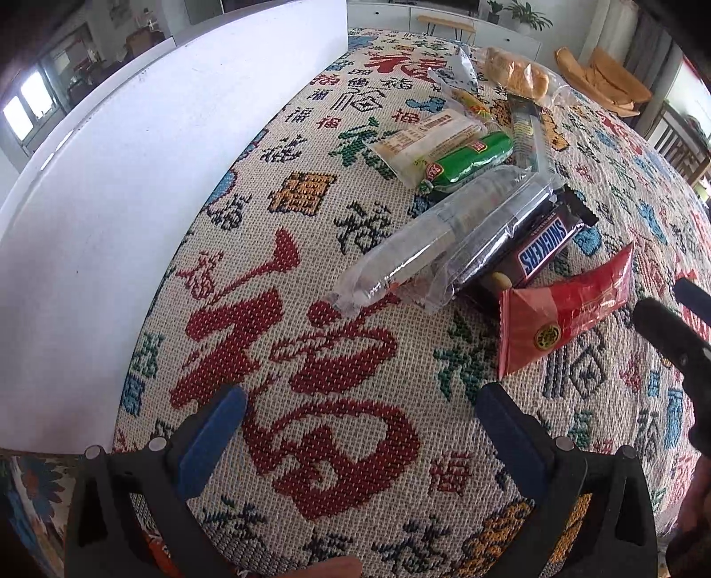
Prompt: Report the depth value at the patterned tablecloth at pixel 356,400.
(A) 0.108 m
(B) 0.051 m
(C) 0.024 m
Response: A

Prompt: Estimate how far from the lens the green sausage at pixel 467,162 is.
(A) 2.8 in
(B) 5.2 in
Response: B

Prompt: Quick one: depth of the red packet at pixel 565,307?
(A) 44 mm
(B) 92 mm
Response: B

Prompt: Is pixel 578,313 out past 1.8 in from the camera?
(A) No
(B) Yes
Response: B

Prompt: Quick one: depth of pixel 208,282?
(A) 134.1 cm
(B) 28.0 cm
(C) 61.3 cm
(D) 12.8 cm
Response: D

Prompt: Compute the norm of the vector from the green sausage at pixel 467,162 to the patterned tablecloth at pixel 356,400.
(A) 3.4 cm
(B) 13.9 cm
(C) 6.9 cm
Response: B

